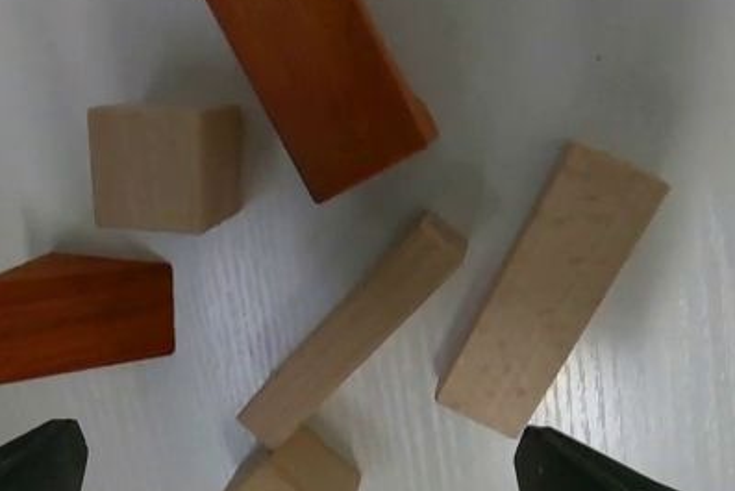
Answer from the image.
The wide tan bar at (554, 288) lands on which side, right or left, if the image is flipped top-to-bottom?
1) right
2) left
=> 1
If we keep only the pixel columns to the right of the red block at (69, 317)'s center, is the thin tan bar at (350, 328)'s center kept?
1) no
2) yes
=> 2
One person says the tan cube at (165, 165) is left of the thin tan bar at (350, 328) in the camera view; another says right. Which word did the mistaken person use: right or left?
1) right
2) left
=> 1
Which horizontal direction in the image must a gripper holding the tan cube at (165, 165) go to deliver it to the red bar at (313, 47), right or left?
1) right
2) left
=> 1
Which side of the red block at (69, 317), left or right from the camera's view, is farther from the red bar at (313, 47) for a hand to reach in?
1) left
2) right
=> 1
